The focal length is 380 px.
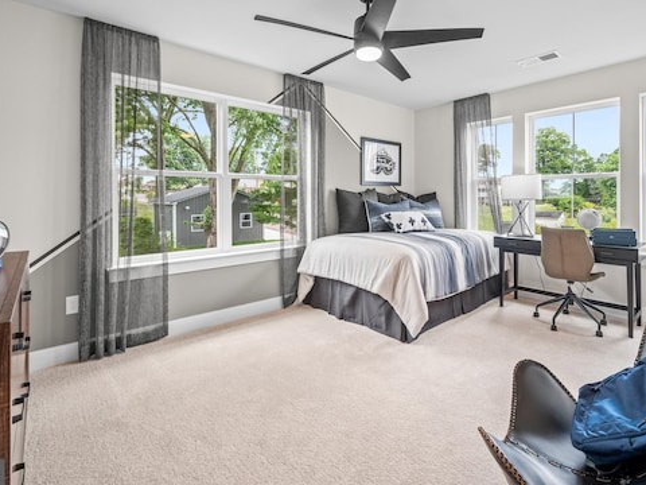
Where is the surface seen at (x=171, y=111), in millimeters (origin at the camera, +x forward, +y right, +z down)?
(3502, -1309, -1149)

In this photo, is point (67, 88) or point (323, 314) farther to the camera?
point (323, 314)

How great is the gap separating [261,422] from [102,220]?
1950 mm

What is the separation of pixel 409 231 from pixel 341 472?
2.99m

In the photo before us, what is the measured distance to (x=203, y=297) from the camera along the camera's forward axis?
11.9 feet

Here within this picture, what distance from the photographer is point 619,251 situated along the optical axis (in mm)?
3052

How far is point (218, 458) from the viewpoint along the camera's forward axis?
5.83 feet

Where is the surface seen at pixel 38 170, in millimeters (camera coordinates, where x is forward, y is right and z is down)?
(2812, -1926, -492)

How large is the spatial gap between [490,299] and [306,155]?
264cm

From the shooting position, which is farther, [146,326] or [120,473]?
[146,326]

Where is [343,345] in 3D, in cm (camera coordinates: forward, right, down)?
(307, 18, 82)

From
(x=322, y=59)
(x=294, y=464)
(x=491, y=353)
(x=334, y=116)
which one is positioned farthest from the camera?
(x=334, y=116)

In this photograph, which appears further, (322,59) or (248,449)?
(322,59)

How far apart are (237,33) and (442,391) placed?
9.94 feet

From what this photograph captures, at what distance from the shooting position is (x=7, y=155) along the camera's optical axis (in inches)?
106

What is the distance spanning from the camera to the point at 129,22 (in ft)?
9.73

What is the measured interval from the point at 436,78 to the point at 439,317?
2.54 metres

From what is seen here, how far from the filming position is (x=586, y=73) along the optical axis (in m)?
3.76

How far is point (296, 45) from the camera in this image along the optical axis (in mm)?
3322

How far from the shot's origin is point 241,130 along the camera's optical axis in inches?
154

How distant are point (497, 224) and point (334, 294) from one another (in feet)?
7.34

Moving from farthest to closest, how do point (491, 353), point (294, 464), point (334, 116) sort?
1. point (334, 116)
2. point (491, 353)
3. point (294, 464)

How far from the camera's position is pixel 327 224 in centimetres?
449
